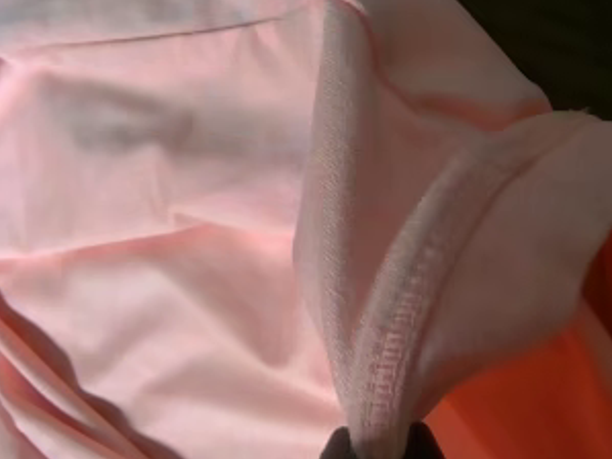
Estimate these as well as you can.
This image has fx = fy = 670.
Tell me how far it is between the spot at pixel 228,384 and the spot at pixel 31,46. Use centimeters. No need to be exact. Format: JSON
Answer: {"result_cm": 12}
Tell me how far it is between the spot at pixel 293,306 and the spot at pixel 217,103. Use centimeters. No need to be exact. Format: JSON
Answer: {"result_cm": 6}
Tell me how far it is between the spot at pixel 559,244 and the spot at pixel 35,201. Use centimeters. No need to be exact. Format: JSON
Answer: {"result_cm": 18}
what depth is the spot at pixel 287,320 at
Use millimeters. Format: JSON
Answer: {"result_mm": 173}
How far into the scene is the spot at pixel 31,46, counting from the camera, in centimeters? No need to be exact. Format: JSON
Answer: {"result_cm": 21}
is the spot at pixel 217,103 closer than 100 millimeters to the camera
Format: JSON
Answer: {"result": false}
